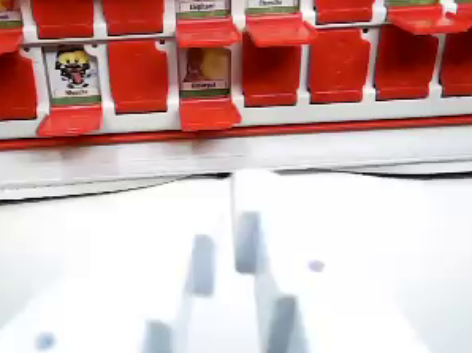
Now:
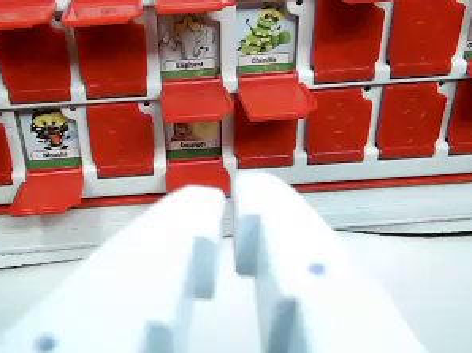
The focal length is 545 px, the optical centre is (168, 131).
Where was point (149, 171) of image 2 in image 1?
[163, 108]
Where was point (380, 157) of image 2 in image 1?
[378, 98]
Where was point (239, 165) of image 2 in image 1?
[247, 103]
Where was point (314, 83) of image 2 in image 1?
[316, 22]
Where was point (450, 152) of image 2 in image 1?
[443, 94]
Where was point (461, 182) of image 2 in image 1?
[454, 125]
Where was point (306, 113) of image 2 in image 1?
[309, 41]
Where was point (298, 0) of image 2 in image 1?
out of view
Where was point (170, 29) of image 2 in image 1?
out of view
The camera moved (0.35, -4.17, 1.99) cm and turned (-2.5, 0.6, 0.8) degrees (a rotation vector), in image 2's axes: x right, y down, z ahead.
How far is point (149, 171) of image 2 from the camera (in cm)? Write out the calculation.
In image 1: (163, 108)
Lens distortion: small
Without the rotation = (163, 108) rotated by (2.5, -0.6, -0.8) degrees = (157, 84)
Shift in y = 84 − 171 = -87 px
Pixels from centre = 84 − 131 = -47 px
Depth = (focal length × move down − pixels from centre × move ahead) / shift = (545 × (-4.17) − (-47) × 1.99) / (-87) = (-2272.65 − (-93.53)) / (-87) = -2179.12 / (-87) = 25.0 cm
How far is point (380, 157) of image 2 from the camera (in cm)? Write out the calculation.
In image 1: (378, 98)
Lens distortion: small
Without the rotation = (378, 98) rotated by (2.5, -0.6, -0.8) degrees = (372, 71)
Shift in y = 71 − 157 = -86 px
Pixels from centre = 71 − 131 = -60 px
Depth = (focal length × move down − pixels from centre × move ahead) / shift = (545 × (-4.17) − (-60) × 1.99) / (-86) = (-2272.65 − (-119.4)) / (-86) = -2153.25 / (-86) = 25.0 cm
